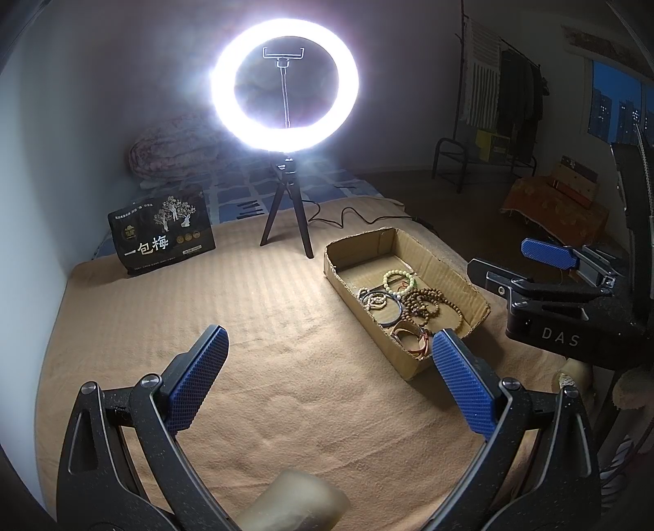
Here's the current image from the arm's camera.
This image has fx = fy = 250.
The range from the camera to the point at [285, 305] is 41.2 cm.
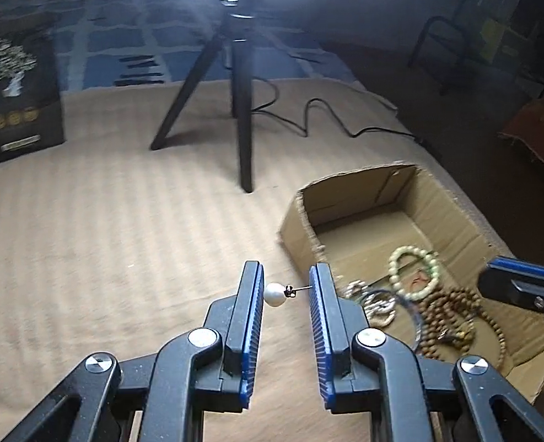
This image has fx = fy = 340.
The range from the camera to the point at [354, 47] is 169.3 cm.
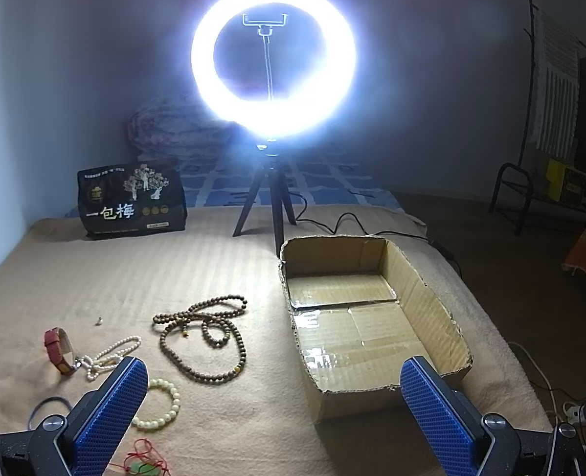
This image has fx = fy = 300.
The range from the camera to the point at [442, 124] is 161.5 cm.
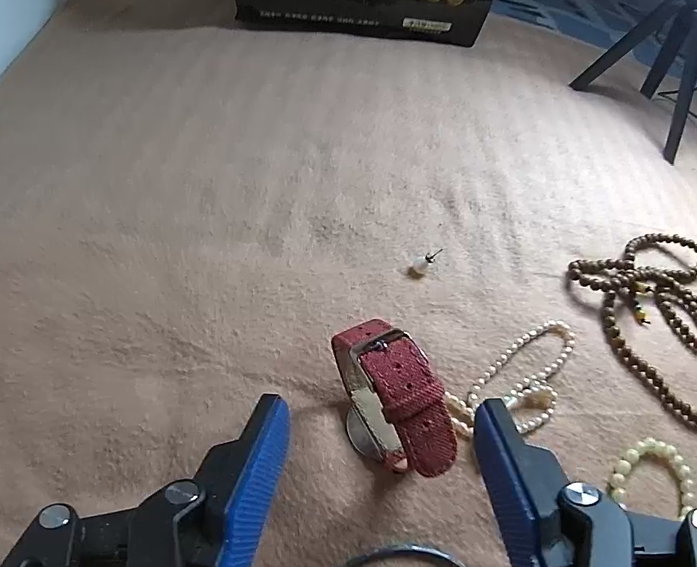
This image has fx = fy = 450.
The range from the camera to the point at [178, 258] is 21.2 cm.
